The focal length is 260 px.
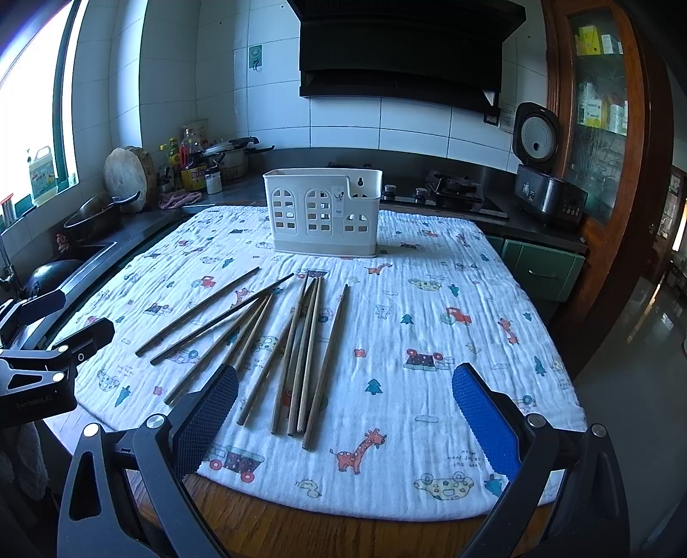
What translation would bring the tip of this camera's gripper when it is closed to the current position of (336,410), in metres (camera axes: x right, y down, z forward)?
(-0.007, 0.071, 0.094)

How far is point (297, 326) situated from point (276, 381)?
80mm

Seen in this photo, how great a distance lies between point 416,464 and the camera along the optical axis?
7.05 inches

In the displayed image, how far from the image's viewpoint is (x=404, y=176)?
3.712ft

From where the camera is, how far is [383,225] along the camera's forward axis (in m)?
0.580

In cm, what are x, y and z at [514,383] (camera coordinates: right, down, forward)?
(19.0, 10.0, 23.5)

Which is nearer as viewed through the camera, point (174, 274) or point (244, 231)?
point (174, 274)

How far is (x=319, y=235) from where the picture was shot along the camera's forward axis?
44.0 centimetres

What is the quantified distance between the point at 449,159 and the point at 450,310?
1029mm

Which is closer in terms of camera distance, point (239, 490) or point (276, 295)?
point (239, 490)

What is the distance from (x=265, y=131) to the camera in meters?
1.103

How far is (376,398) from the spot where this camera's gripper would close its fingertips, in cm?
12.6

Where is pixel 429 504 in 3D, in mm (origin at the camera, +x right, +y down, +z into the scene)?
(67, 164, 147)

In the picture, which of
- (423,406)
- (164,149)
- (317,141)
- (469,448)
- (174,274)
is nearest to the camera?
(469,448)

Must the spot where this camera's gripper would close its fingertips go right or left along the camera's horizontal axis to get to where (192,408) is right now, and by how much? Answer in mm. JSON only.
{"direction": "left", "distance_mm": 51}

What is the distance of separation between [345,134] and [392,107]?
0.258 metres

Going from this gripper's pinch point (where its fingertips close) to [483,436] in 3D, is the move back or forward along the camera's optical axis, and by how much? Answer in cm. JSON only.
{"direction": "back", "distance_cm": 5.5}

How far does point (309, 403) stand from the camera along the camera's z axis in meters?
0.228

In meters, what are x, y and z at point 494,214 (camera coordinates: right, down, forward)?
(0.524, -0.268, 0.777)

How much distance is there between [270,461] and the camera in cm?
17.9

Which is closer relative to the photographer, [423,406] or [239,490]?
[239,490]

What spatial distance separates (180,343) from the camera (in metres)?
0.276

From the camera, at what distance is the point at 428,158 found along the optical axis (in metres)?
1.068

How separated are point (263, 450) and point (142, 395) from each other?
0.515 feet

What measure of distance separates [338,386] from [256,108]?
1346mm

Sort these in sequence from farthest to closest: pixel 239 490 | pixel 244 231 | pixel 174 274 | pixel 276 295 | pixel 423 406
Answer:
pixel 244 231 → pixel 174 274 → pixel 276 295 → pixel 423 406 → pixel 239 490

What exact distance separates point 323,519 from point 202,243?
0.551m
